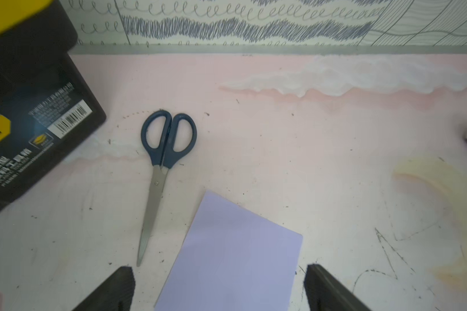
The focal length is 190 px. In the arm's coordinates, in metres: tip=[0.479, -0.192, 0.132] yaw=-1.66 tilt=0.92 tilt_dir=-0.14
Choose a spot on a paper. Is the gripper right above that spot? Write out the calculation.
Paper: at (227, 288)
Going straight down, the gripper lands at: (211, 270)
Gap right in the image ~ 0.016 m
Gap up in the image ~ -0.015 m
Image right, in the arm's axes = (cos(yaw), sin(yaw)) = (cos(-1.66), sin(-1.66)) = (-0.089, -0.996)
Image up, in the arm's axes = (-sin(yaw), cos(yaw)) = (0.996, -0.089)
Move = gap right * image right + gap up * image up = 0.016 * (-0.089, -0.996) + (-0.015) * (0.996, -0.089) = (-0.016, -0.015) m
Target = tip + move = (0.479, -0.192) + (-0.016, -0.015) = (0.463, -0.207) m
Distance to move = sqrt((-0.016)**2 + (-0.015)**2) = 0.022 m
Lined up (within 0.02 m)? 0.022 >= 0.02, so no
